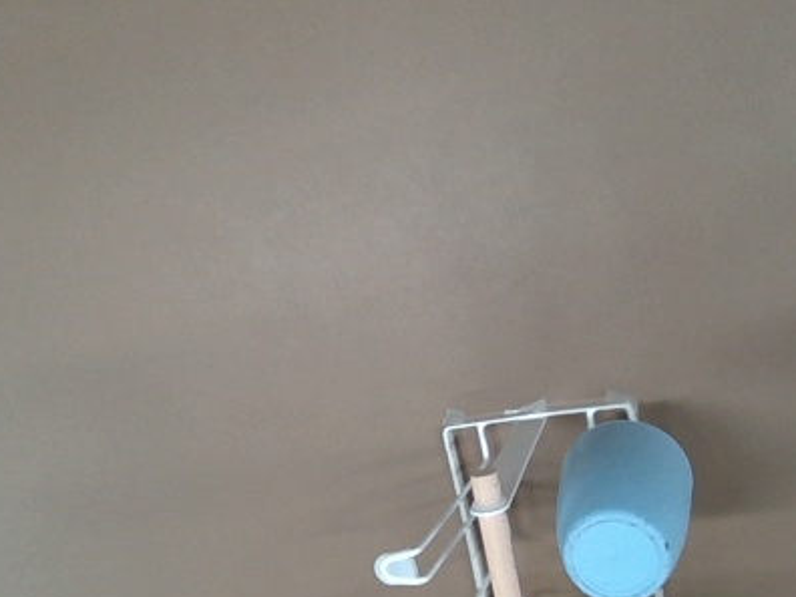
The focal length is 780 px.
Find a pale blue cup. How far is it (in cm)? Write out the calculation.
Position in the image: (628, 471)
Opposite edges: (557, 507), (687, 517)
Apparent span = sqrt((687 - 557)^2 + (517 - 507)^2) = 130 px
Actual span: about 6.7 cm
Distance from the camera = focal length * actual span / apparent span = 780 * 6.7 / 130 = 40.2 cm
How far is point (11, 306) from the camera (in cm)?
65.5
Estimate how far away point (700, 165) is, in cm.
47.6
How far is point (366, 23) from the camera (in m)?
0.51
